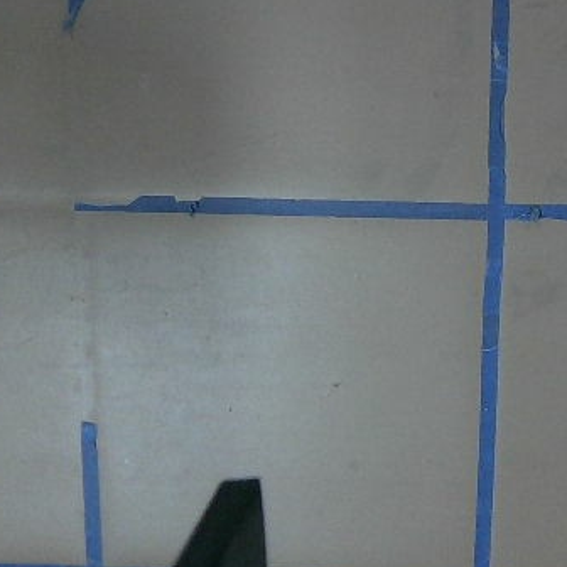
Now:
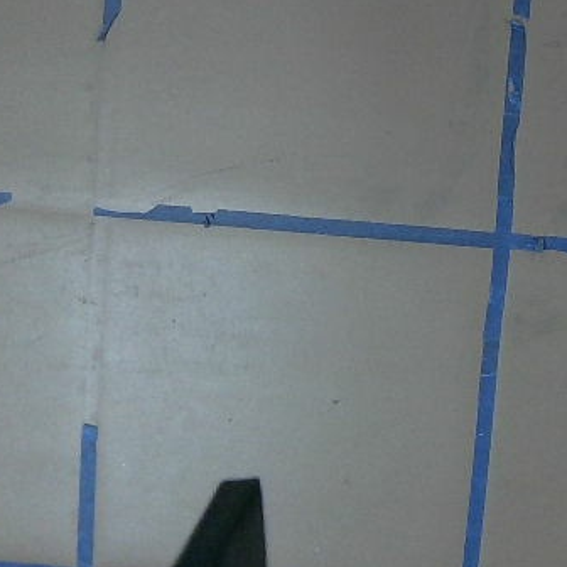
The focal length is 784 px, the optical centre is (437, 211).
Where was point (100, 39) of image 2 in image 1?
[66, 28]
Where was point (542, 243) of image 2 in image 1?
[537, 212]
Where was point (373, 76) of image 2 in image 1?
[353, 50]
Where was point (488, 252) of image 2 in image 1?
[482, 224]
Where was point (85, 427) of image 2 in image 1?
[84, 425]
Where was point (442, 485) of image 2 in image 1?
[450, 462]
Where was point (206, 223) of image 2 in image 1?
[191, 212]
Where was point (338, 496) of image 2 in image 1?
[345, 480]
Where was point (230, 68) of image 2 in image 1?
[204, 50]
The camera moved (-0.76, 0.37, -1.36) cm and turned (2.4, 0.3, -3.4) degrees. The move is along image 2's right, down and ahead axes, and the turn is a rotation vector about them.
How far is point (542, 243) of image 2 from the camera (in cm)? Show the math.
Same point in image 1: (537, 212)
Lens distortion: small
Corrected for the turn = (537, 212) rotated by (-2.4, -0.3, 3.4) degrees = (532, 251)
Shift in x = 532 − 542 = -10 px
Pixels from centre = 532 − 437 = 95 px
Depth = (focal length × move right − pixels from centre × move ahead) / shift = (784 × (-0.76) − 95 × (-1.36)) / (-10) = (-595.84 − (-129.2)) / (-10) = -466.64 / (-10) = 46.7 cm
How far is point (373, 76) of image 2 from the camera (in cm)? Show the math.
Same point in image 1: (353, 50)
Lens distortion: small
Corrected for the turn = (353, 50) rotated by (-2.4, -0.3, 3.4) degrees = (358, 79)
Shift in x = 358 − 373 = -15 px
Pixels from centre = 358 − 437 = -79 px
Depth = (focal length × move right − pixels from centre × move ahead) / shift = (784 × (-0.76) − (-79) × (-1.36)) / (-15) = (-595.84 − 107.44) / (-15) = -703.28 / (-15) = 46.9 cm
